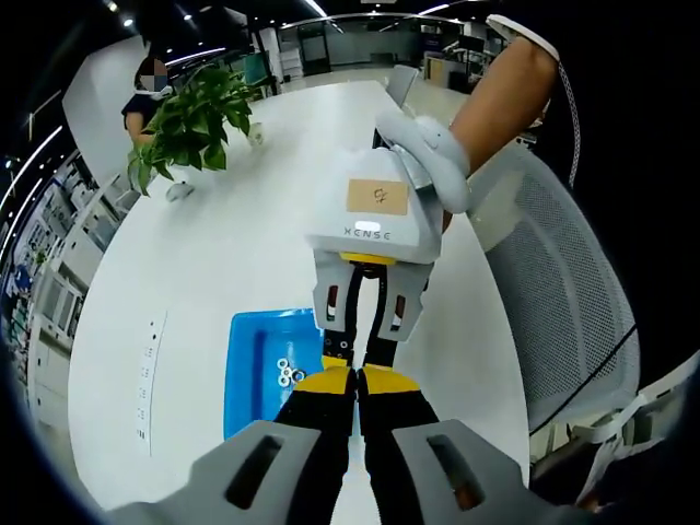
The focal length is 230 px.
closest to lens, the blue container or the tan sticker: the tan sticker
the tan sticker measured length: 2.5 cm
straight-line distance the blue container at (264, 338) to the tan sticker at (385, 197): 27.0 cm
